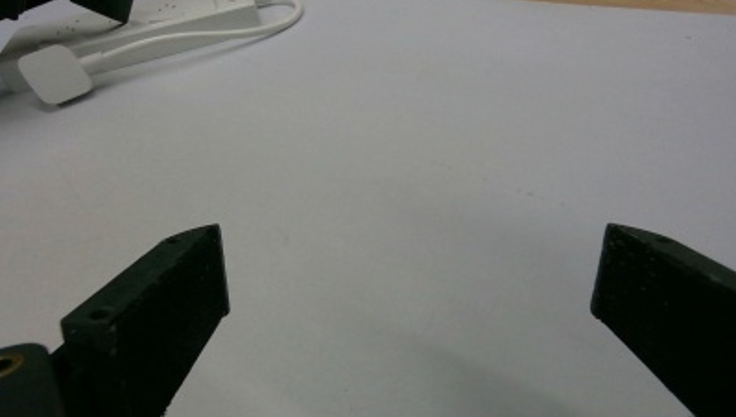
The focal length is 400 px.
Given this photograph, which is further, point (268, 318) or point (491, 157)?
point (491, 157)

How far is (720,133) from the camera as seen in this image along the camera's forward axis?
20.1 cm

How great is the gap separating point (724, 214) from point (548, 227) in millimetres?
72

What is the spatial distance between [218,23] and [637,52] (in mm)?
326

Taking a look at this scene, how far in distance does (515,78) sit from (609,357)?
0.613ft

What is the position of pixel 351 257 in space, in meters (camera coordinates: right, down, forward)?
(-0.007, 0.021, 0.176)

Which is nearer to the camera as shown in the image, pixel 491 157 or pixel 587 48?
pixel 491 157

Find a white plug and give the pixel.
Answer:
(54, 76)

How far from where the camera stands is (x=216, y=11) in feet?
1.13

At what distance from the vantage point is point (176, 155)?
24.5 centimetres

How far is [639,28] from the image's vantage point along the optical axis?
0.29 m

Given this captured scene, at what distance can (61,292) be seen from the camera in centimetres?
18.1

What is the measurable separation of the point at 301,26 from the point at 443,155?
0.741 ft

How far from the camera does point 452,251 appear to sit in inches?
6.74

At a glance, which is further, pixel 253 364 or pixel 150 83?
pixel 150 83

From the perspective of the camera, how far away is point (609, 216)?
6.84 inches

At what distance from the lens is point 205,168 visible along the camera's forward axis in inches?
9.17

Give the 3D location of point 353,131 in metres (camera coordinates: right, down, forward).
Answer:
(-0.009, -0.046, 0.241)
